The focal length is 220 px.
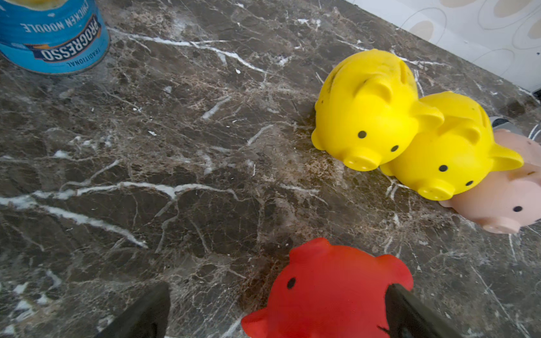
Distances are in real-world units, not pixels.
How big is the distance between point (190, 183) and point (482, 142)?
11.15 inches

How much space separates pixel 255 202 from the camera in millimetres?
222

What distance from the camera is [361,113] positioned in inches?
7.56

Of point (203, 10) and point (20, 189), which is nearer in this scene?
point (20, 189)

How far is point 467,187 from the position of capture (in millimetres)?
228

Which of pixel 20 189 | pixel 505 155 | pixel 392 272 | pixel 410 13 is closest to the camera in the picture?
pixel 392 272

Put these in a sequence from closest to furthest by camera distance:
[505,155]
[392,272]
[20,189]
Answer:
[392,272] < [20,189] < [505,155]

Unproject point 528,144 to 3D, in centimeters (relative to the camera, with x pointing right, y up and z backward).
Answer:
(29.8, 2.7, -24.2)

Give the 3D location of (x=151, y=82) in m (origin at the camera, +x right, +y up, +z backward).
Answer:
(-0.123, 0.084, -0.229)

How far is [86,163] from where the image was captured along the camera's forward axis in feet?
0.62

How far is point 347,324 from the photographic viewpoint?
115mm

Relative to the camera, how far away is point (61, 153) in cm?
18.5

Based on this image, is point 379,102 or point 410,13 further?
point 410,13

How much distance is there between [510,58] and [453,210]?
18.63 inches

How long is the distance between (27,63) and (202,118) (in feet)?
0.47

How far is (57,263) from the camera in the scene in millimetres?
161

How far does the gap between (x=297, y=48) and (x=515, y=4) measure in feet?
1.54

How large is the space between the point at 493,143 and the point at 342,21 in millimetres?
284

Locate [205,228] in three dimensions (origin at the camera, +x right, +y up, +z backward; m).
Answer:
(-0.060, -0.051, -0.200)

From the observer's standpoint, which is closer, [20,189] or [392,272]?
[392,272]

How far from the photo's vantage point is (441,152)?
0.700 feet

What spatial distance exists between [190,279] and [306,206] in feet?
0.43

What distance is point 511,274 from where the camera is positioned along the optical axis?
0.31 meters
